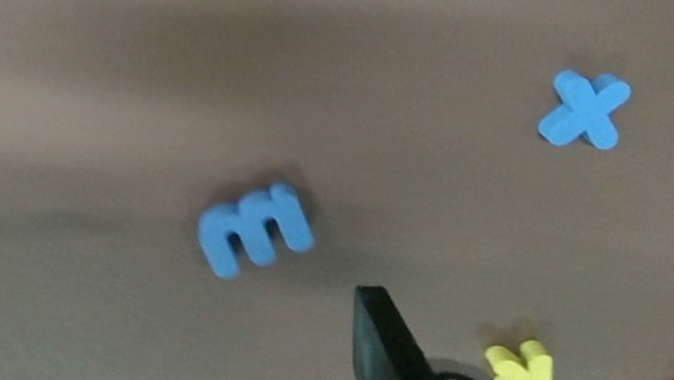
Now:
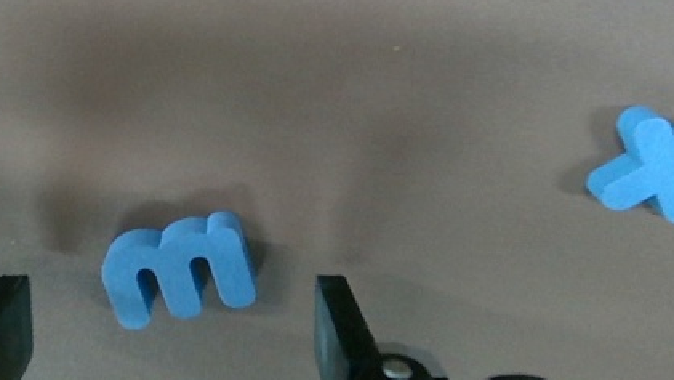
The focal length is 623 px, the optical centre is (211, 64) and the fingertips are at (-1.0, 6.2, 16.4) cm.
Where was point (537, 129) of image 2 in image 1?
[498, 94]
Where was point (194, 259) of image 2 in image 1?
[266, 220]
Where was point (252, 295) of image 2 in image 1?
[311, 241]
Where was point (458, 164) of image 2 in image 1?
[447, 126]
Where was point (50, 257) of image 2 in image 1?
[157, 231]
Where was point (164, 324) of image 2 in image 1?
[250, 271]
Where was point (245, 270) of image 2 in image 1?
[304, 223]
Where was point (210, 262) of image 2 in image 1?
[278, 221]
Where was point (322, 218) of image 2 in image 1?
[355, 178]
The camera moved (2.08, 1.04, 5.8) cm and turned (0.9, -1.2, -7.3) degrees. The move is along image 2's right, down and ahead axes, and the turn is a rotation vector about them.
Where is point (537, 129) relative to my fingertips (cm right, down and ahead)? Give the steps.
Same point in image 1: (498, 94)
Lens distortion: small
Without the rotation = (498, 94) rotated by (-0.9, 1.2, 7.3) degrees = (507, 142)
Shift in x = 507 - 537 = -30 px
Pixels from centre = 507 - 211 = 296 px
Depth = (focal length · move right - pixels from centre · move ahead) / shift = (623 · 2.08 - 296 · 5.8) / (-30) = (1295.84 - 1716.8) / (-30) = -420.96 / (-30) = 14.0 cm
Right of the camera = (x - centre x) · depth / focal length = (537 - 211) · 14.0 / 623 = 7.3 cm
Down from the camera = (y - centre y) · depth / focal length = (129 - 64) · 14.0 / 623 = 1.5 cm
Offset = (right, down, depth) - fingertips = (7.3, 1.5, 14.0) - (-1.0, 6.2, 16.4) = (8.3, -4.7, -2.4) cm
Between the fingers? no
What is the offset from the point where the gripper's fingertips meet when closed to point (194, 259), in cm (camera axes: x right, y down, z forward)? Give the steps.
Same point in image 1: (266, 220)
Lens distortion: small
Without the rotation = (266, 220) rotated by (-0.9, 1.2, 7.3) degrees = (258, 237)
Shift in x = 258 - 194 = 64 px
Pixels from centre = 258 - 211 = 47 px
Depth = (focal length · move right - pixels from centre · move ahead) / shift = (623 · 2.08 - 47 · 5.8) / 64 = (1295.84 - 272.6) / 64 = 1023.24 / 64 = 16.0 cm
Right of the camera = (x - centre x) · depth / focal length = (194 - 211) · 16.0 / 623 = -0.4 cm
Down from the camera = (y - centre y) · depth / focal length = (259 - 64) · 16.0 / 623 = 5.0 cm
Offset = (right, down, depth) - fingertips = (-0.4, 5.0, 16.0) - (-1.0, 6.2, 16.4) = (0.6, -1.2, -0.4) cm
Between the fingers? maybe
